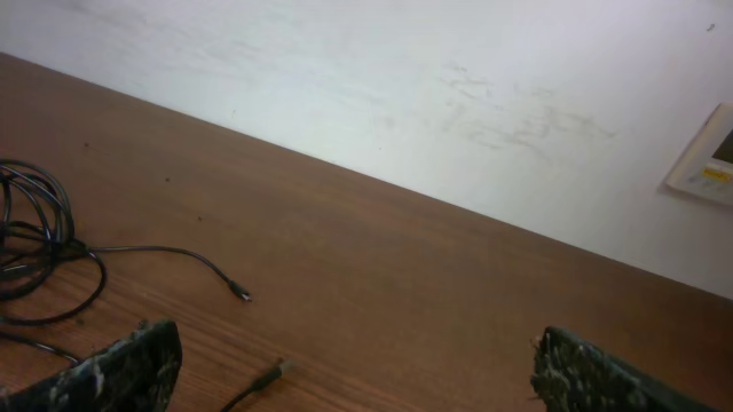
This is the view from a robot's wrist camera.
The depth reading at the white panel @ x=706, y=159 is 0.512 m.
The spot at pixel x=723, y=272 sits 0.580 m from the camera.
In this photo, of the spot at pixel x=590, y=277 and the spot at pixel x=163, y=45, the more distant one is the spot at pixel x=163, y=45.
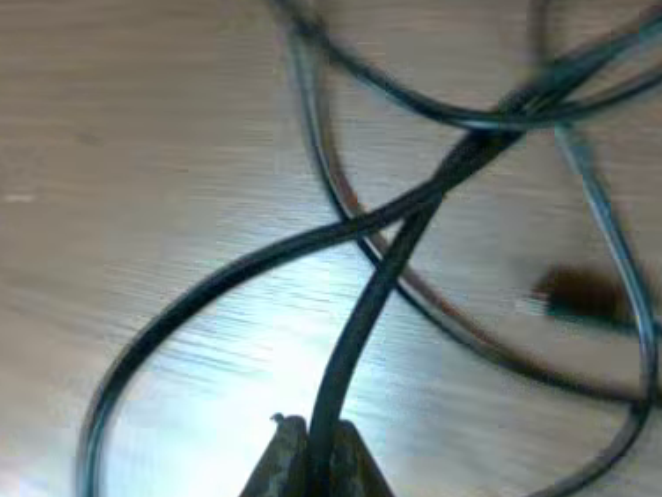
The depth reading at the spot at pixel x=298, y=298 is 0.202 m.
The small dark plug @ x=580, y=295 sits 0.145 m from the camera.
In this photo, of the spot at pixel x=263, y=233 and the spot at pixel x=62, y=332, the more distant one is the spot at pixel x=62, y=332.
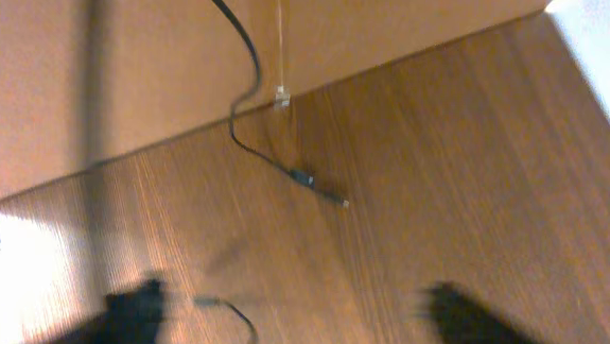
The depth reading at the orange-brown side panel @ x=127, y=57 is 0.272 m.
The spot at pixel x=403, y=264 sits 0.432 m from the camera.
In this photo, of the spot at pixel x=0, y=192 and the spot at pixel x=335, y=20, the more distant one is the spot at pixel x=0, y=192.
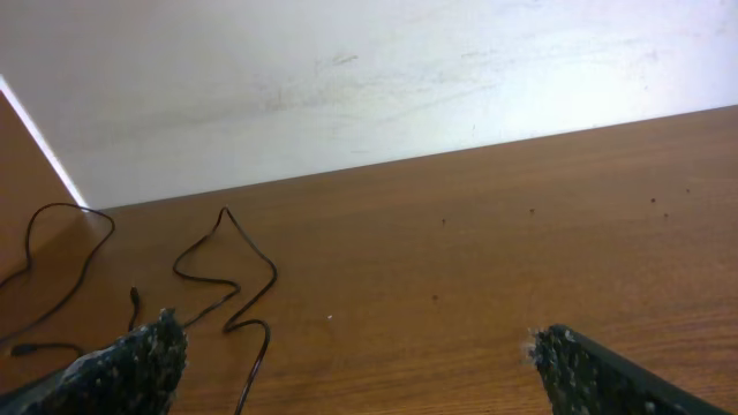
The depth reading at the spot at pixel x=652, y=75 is 0.563 m.
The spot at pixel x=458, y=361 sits 0.281 m from the camera.
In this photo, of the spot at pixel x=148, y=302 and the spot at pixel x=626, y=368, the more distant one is the spot at pixel x=148, y=302.
